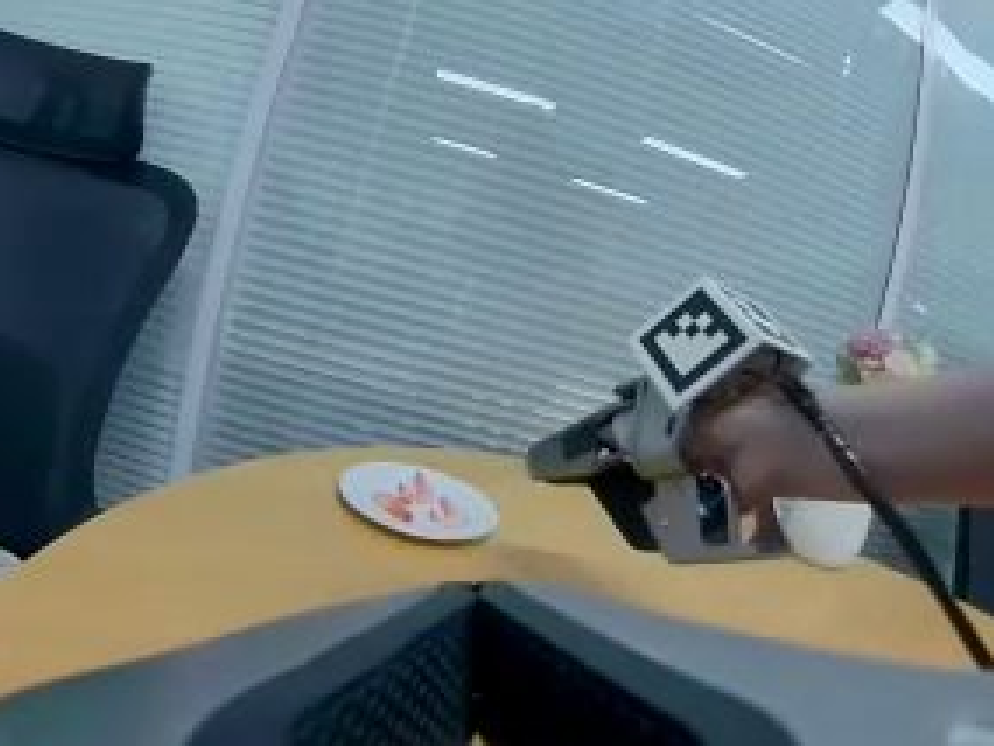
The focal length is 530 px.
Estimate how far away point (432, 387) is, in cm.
77.6
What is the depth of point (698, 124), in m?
0.748
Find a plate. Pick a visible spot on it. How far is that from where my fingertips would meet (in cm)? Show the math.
Where the fingertips would meet: pixel (488, 551), depth ≈ 11.0 cm
Plate: pixel (379, 499), depth ≈ 46.4 cm
Forward = object depth - fingertip depth = 46.4 - 11.0 = 35.4 cm
Right of the fingertips ≈ -7.5 cm
Down from the fingertips ≈ 12.1 cm
Total distance = sqrt(forward^2 + right^2 + down^2) = sqrt(35.4^2 + (-7.5)^2 + 12.1^2) = 38.2 cm
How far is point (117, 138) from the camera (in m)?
0.614
